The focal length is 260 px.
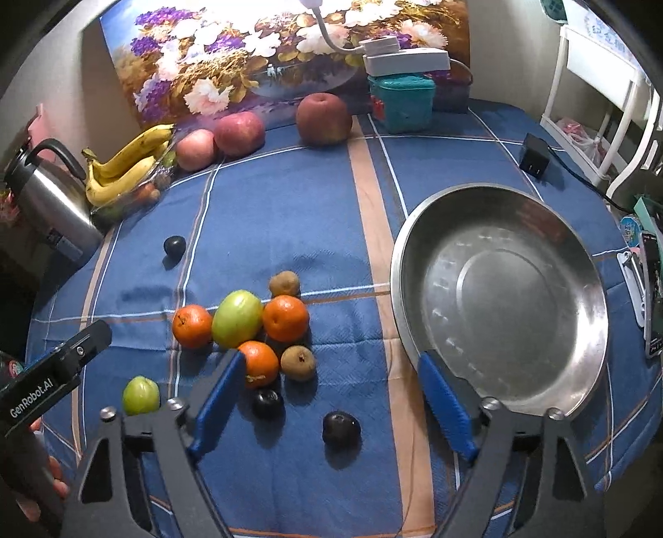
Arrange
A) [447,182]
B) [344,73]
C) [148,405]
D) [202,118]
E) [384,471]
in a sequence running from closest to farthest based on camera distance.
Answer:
[384,471] < [148,405] < [447,182] < [344,73] < [202,118]

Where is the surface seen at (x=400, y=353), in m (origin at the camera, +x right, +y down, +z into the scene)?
(0.054, 0.053, 0.186)

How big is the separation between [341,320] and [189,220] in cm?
24.1

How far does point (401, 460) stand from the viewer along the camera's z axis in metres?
0.15

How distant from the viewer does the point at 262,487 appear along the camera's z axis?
148 mm

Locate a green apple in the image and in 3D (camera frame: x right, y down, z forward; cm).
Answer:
[236,319], at (-7.1, 2.7, 18.2)

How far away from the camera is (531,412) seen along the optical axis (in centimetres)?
13.3

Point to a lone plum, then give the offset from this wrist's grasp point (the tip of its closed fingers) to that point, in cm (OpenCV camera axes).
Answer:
(173, 246), offset (-18.2, -8.1, 12.2)

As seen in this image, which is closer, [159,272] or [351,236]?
[351,236]

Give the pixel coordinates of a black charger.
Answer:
(535, 157)

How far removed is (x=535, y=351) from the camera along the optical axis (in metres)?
0.16

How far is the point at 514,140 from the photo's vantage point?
28.7cm

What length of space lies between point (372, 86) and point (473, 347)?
350mm

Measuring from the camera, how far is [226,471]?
156 mm

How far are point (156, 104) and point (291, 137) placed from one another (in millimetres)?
266

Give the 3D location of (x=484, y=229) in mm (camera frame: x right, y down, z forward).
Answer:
(157, -56, 221)

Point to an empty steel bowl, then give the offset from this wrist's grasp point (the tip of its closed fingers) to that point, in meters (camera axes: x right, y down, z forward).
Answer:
(435, 248), offset (0.094, -0.070, 0.087)

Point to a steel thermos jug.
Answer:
(49, 202)

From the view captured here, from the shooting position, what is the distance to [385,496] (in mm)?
136

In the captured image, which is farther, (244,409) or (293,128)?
(293,128)

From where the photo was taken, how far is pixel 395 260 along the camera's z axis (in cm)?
18.6

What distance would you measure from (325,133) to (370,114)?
129 millimetres

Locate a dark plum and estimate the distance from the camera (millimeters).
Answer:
[341,428], 152 millimeters
